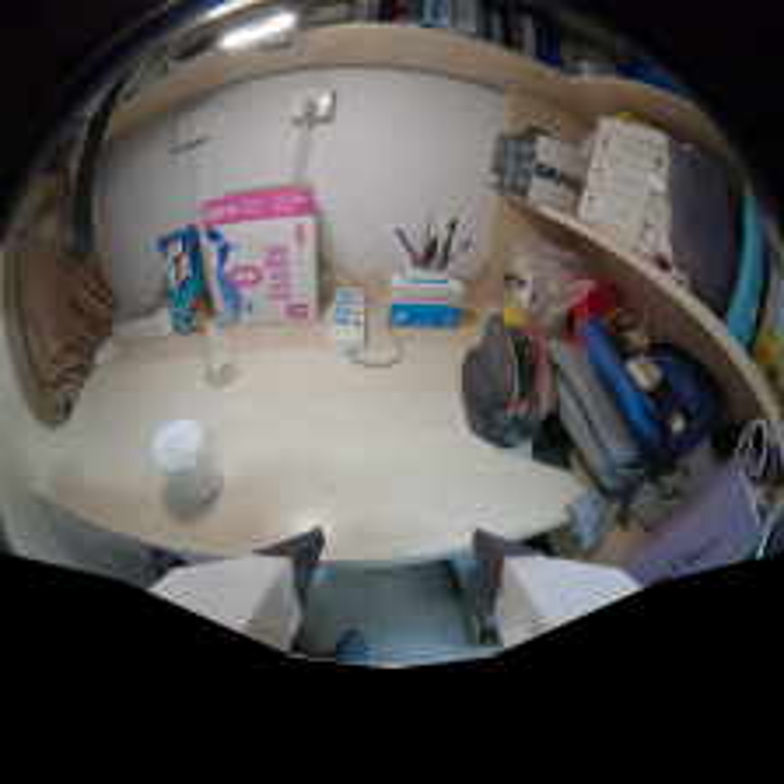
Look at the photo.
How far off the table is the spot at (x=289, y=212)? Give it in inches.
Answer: 9.2
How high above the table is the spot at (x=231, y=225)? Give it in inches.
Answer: 8.8
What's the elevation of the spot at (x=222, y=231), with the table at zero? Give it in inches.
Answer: 8.5
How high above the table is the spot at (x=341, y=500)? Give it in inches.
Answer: 0.0
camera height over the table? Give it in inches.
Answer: 12.8
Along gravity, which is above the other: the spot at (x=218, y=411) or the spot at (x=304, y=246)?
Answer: spot at (x=304, y=246)
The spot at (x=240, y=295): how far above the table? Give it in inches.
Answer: 3.0
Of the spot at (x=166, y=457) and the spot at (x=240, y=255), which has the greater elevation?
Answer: spot at (x=240, y=255)
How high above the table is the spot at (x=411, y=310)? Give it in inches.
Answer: 1.6
